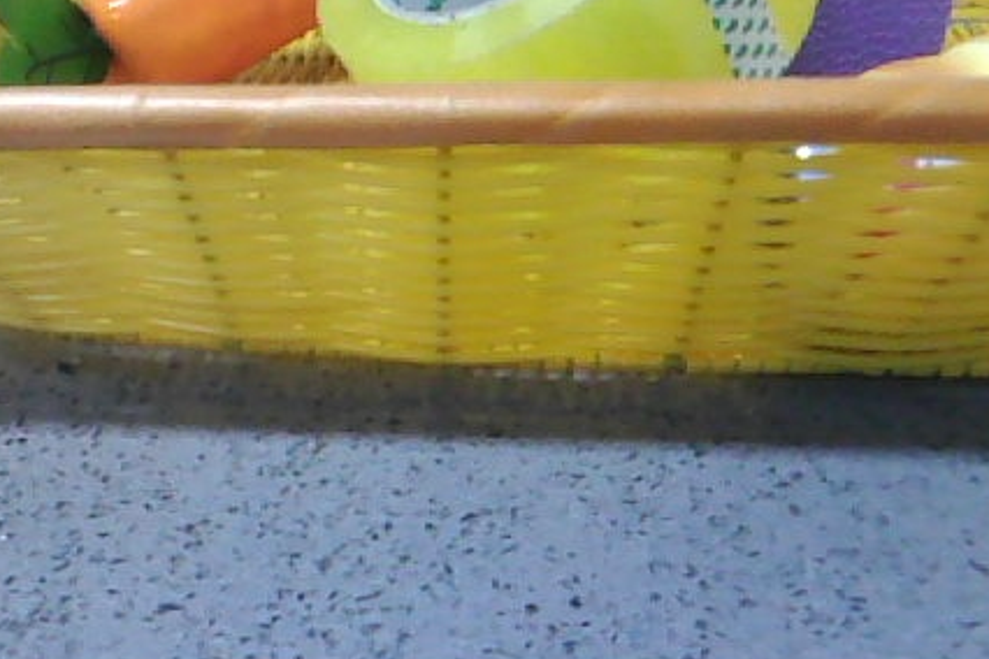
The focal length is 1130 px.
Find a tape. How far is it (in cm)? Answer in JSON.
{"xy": [560, 3], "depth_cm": 23.2}
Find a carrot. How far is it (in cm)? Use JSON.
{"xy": [212, 3], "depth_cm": 33.1}
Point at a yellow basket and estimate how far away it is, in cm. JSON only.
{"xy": [442, 244], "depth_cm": 20.3}
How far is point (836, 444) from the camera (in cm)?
22.3
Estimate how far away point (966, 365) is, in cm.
23.0
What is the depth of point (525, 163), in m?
0.182
